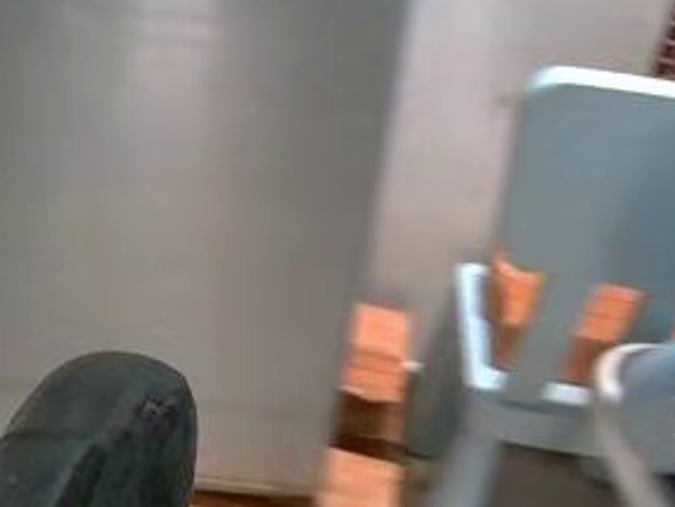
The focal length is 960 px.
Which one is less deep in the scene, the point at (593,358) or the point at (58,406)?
point at (58,406)
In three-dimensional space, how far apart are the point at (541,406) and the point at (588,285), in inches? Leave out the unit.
5.8
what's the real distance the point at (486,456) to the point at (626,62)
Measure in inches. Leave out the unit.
17.9
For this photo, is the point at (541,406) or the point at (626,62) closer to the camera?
point at (541,406)
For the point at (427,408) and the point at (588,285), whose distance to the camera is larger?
point at (427,408)
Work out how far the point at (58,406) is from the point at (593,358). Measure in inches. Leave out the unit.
33.9
